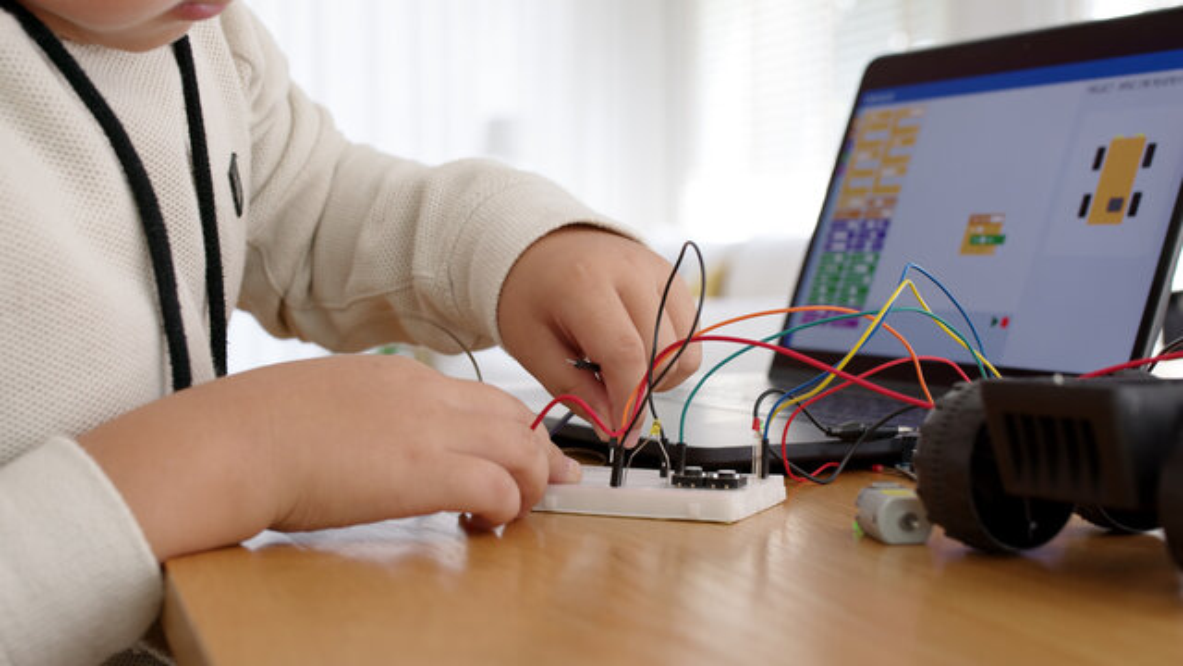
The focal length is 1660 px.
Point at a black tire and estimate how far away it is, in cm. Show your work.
Pixel: (976, 481)
Endpoints: (930, 413), (1023, 548)
Size in the image = √((1023 − 930)² + (548 − 413)²) = 164 px
Physical size ≈ 5.0 cm
Depth = focal length × physical size ÷ size in the image = 1660 × 5.0 ÷ 164 = 50.6 cm
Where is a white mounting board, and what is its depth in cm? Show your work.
Pixel: (658, 498)
Endpoints: (542, 496), (782, 500)
Size in the image = √((782 − 542)² + (500 − 496)²) = 240 px
Physical size ≈ 8.4 cm
Depth = focal length × physical size ÷ size in the image = 1660 × 8.4 ÷ 240 = 58.1 cm
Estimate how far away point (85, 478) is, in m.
0.524
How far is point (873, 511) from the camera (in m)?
0.535
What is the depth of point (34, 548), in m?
0.510
